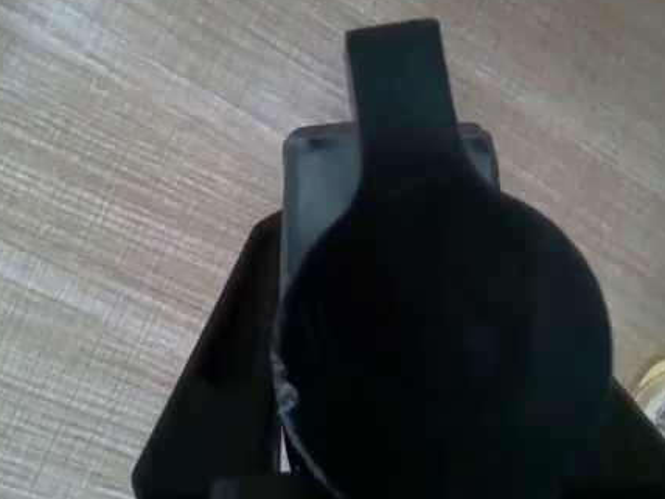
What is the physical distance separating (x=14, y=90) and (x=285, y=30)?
86 mm

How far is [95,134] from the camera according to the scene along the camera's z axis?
15.8 centimetres

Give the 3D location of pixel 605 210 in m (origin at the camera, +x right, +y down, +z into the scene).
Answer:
(0.109, -0.016, 0.204)

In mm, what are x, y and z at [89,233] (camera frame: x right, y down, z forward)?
(-77, -5, 159)

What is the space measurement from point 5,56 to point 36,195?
0.042 m

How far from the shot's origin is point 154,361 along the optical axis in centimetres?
16.7

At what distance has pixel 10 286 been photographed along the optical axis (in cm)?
15.5

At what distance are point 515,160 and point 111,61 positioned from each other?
14.5 centimetres

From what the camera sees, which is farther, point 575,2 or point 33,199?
point 575,2

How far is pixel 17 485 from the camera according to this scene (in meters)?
0.159

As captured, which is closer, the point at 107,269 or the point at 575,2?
the point at 107,269

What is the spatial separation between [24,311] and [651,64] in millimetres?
247

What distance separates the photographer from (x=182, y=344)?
0.169 metres

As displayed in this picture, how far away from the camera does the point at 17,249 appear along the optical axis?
15.5 cm

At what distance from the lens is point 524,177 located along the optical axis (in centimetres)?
19.4

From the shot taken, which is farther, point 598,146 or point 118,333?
point 598,146

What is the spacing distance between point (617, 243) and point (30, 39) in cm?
22.3

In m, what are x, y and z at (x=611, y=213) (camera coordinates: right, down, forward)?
(0.112, -0.014, 0.205)

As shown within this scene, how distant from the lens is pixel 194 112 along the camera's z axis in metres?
0.164

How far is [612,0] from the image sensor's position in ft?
0.648

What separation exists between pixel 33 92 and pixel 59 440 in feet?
0.361
